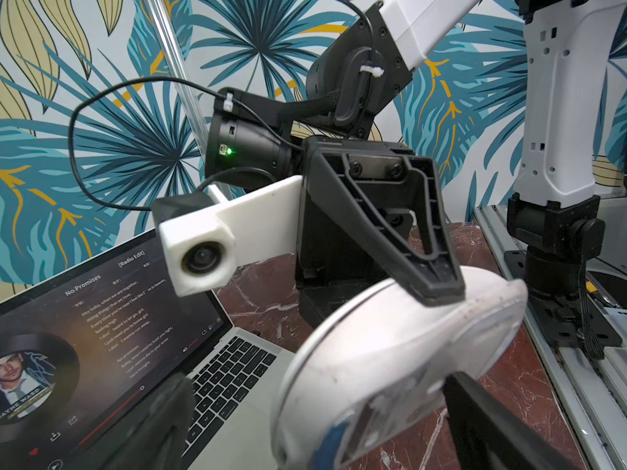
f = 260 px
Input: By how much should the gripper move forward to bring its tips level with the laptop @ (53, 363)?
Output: About 15.4 cm.
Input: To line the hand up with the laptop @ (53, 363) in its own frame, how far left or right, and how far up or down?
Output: Left by 31.7 cm, then down by 18.4 cm.
